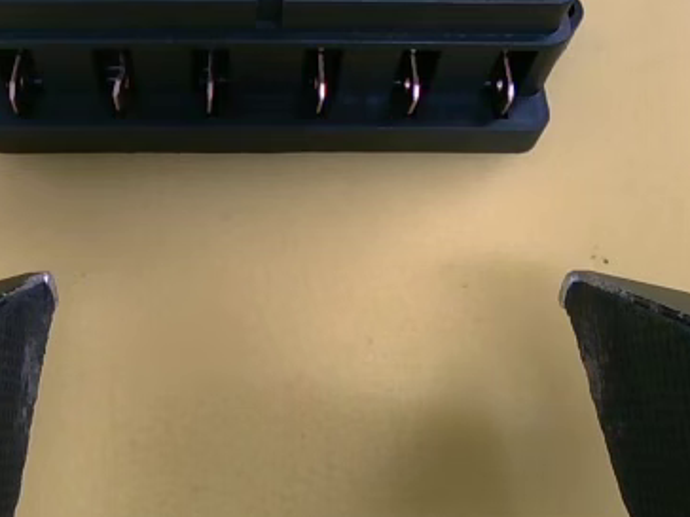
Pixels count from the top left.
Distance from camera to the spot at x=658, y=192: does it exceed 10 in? No.
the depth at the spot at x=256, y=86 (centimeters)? 11.7 cm.
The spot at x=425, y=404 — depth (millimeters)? 111 mm.
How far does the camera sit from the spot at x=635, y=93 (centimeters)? 14.0 cm.
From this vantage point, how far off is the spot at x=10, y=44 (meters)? 0.102 m.
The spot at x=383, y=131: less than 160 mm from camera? Yes.
